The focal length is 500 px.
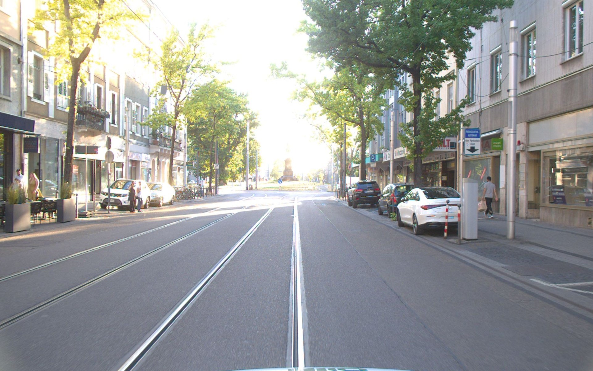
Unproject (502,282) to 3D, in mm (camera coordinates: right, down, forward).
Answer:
(3401, 1602, 8417)

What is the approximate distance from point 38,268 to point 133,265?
5.21ft

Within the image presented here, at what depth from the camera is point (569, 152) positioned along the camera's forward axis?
57.0 feet

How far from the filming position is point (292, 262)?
994 centimetres

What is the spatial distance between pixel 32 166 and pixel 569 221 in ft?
87.7

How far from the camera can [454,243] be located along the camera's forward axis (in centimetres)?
1390

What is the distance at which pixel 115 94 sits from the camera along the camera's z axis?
37.7 metres

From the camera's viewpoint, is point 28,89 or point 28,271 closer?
point 28,271

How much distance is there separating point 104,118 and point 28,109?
806cm

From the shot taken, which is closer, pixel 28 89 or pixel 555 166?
pixel 555 166

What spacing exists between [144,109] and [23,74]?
19813mm

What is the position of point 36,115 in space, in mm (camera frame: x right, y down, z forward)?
(-13643, -3295, 25678)

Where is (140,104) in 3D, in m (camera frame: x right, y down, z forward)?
(-14.14, -6.58, 43.86)

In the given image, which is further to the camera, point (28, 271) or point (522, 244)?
point (522, 244)

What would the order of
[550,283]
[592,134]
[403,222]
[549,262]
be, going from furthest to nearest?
[403,222], [592,134], [549,262], [550,283]

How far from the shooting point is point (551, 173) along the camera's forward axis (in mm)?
23338

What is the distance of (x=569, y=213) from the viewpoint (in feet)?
56.6

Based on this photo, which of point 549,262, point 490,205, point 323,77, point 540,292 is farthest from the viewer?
point 323,77

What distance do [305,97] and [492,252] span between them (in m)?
27.3

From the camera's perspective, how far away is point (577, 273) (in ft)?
29.8

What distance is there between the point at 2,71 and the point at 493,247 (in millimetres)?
22940

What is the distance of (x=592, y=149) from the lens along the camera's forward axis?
16046 mm

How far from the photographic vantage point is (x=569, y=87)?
17180 millimetres
